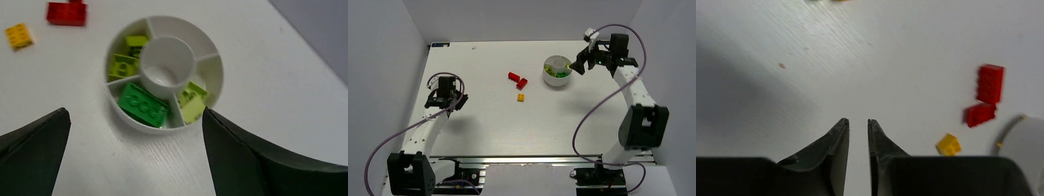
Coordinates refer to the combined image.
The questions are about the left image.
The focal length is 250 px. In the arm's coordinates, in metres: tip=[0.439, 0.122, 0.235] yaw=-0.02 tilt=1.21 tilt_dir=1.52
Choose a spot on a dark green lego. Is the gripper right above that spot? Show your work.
Dark green lego: pixel (143, 103)
Where the gripper would land: (129, 146)
Error right in the picture ≈ 0.014 m
Error up in the picture ≈ 0.046 m
Picture right, in the arm's axes = (cos(yaw), sin(yaw)) = (cos(-0.02), sin(-0.02)) = (1.000, -0.020)
Picture up, in the arm's axes = (-sin(yaw), cos(yaw)) = (0.020, 1.000)
Move = error right × picture right + error up × picture up = 0.014 × (1.000, -0.020) + 0.046 × (0.020, 1.000) = (0.015, 0.046) m
Target = tip + move = (0.439, 0.122) + (0.015, 0.046) = (0.454, 0.168) m
Distance to move = √(0.015² + 0.046²) = 0.048 m
Lined up (within 0.02 m)? 0.048 ≥ 0.02, so no
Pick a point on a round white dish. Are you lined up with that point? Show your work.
Round white dish: pixel (214, 67)
Where the gripper would land: (129, 146)
Error right in the picture ≈ 0.105 m
Error up in the picture ≈ 0.092 m
Picture right, in the arm's axes = (cos(yaw), sin(yaw)) = (cos(-0.02), sin(-0.02)) = (1.000, -0.020)
Picture up, in the arm's axes = (-sin(yaw), cos(yaw)) = (0.020, 1.000)
Move = error right × picture right + error up × picture up = 0.105 × (1.000, -0.020) + 0.092 × (0.020, 1.000) = (0.107, 0.090) m
Target = tip + move = (0.439, 0.122) + (0.107, 0.090) = (0.546, 0.212) m
Distance to move = √(0.107² + 0.090²) = 0.140 m
Lined up (within 0.02 m)? 0.140 ≥ 0.02, so no
